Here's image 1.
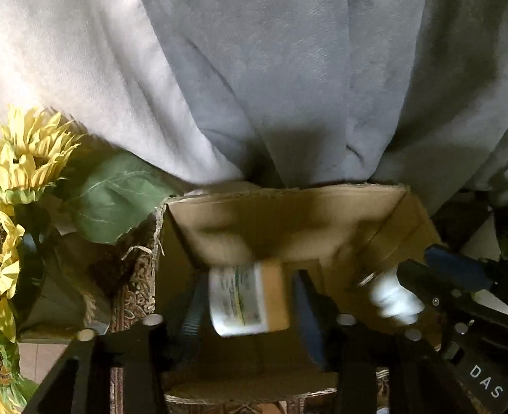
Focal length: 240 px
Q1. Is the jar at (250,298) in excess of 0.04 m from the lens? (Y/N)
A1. Y

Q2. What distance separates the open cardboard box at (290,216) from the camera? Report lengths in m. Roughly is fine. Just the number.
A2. 0.21

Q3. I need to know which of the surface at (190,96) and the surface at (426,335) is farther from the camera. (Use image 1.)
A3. surface at (190,96)

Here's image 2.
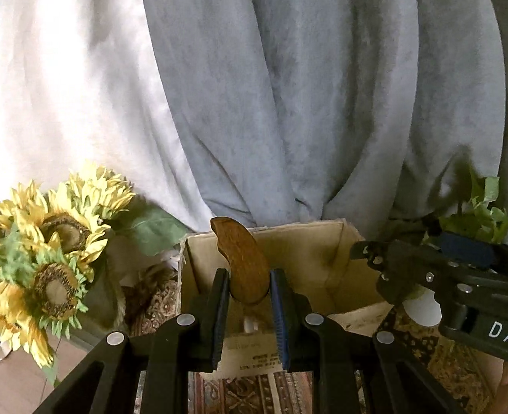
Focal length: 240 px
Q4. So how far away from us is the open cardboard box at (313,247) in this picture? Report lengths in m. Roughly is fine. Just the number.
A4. 0.34

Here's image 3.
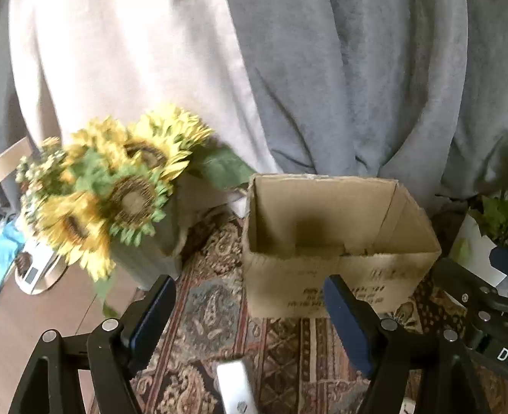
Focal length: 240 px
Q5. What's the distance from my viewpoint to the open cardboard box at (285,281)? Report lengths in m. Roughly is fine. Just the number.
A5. 0.24

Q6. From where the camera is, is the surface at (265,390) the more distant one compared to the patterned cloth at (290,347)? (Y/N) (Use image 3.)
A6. N

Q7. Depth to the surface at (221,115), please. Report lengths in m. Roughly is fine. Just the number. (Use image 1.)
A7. 0.24

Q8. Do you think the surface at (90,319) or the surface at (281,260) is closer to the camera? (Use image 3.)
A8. surface at (281,260)

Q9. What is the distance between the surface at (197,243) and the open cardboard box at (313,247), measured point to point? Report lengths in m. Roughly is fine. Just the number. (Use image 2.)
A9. 0.17

